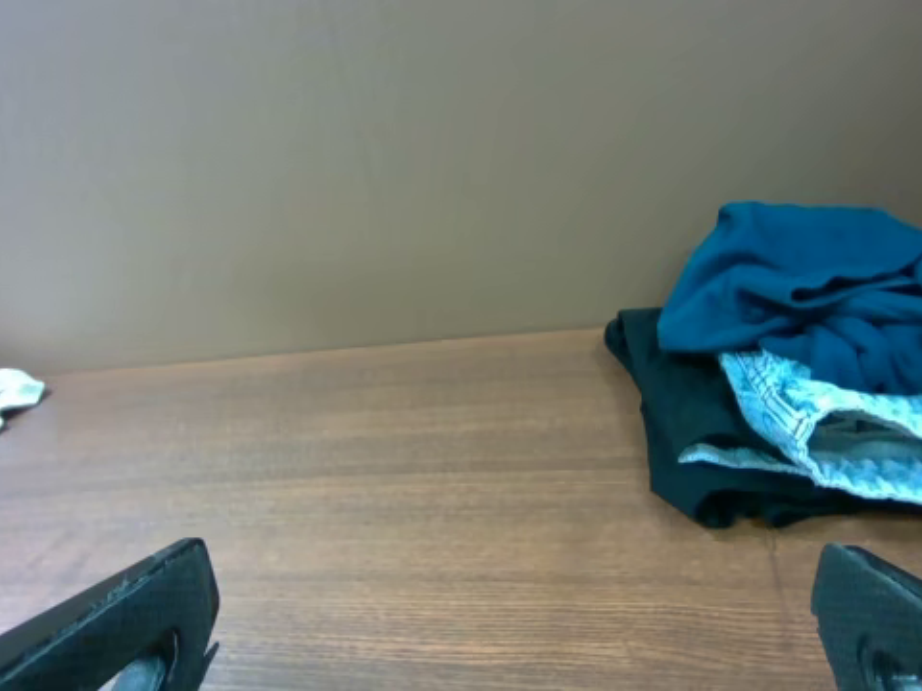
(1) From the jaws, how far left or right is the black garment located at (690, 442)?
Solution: 9.7 centimetres right
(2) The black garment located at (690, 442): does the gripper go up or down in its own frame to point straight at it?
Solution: down
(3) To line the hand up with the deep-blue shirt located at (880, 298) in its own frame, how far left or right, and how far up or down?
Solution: 21.2 centimetres right, 6.0 centimetres down
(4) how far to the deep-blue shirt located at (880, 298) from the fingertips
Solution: 35.9 centimetres
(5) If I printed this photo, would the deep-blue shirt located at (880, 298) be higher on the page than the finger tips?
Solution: yes
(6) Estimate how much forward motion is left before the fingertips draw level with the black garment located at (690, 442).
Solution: 24.8 centimetres
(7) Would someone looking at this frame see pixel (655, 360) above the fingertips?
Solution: yes
